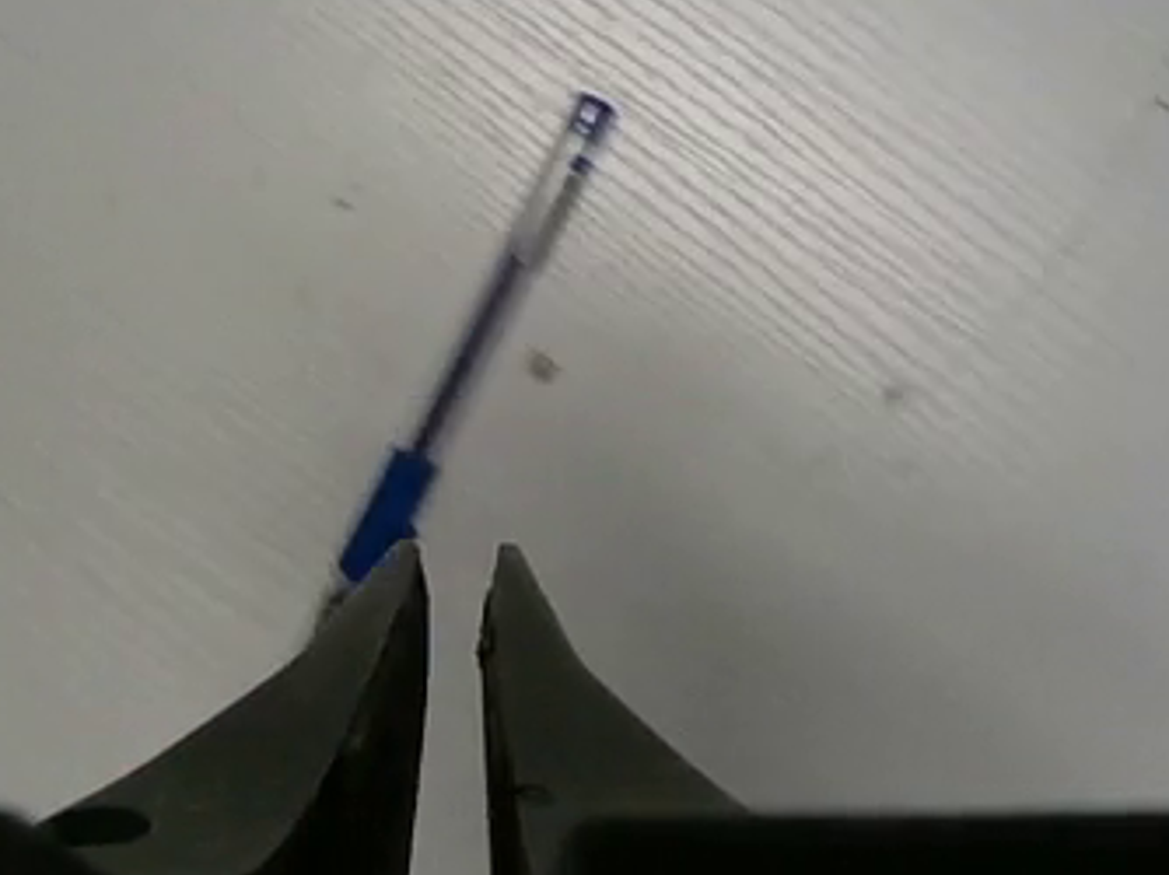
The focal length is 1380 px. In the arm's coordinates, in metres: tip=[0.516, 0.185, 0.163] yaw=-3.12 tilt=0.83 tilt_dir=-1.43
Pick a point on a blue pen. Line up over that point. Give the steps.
Blue pen: at (407, 477)
Going straight down, the gripper lands at: (572, 456)
Error right in the picture: about -0.036 m
Error up in the picture: about -0.005 m
Picture right, in the arm's axes = (cos(yaw), sin(yaw)) = (cos(-3.12), sin(-3.12)) = (-1.000, -0.022)
Picture up, in the arm's axes = (-sin(yaw), cos(yaw)) = (0.022, -1.000)
Move = error right * picture right + error up * picture up = -0.036 * (-1.000, -0.022) + (-0.005) * (0.022, -1.000) = (0.036, 0.006) m
New position = tip + move = (0.516, 0.185) + (0.036, 0.006) = (0.552, 0.191) m
Distance to move = sqrt(0.036^2 + 0.006^2) = 0.036 m
Lined up before moving (within 0.02 m)? 0.036 >= 0.02, so no
